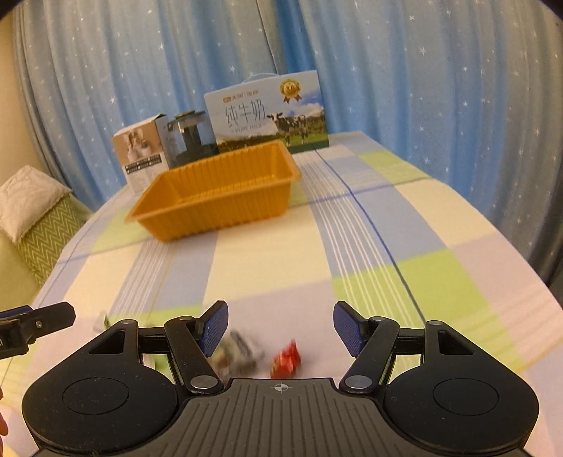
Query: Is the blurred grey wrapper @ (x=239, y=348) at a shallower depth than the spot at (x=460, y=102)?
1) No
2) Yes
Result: 2
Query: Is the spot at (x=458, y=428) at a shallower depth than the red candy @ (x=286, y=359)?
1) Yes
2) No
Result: 1
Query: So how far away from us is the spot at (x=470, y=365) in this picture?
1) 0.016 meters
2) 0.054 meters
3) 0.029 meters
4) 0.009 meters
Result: 2
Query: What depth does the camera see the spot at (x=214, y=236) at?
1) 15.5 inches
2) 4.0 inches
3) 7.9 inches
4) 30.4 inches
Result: 1
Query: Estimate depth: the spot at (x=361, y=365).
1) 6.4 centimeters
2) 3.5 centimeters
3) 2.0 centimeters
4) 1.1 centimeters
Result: 1
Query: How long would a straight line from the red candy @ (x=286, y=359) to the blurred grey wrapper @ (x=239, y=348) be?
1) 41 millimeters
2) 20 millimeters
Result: 1
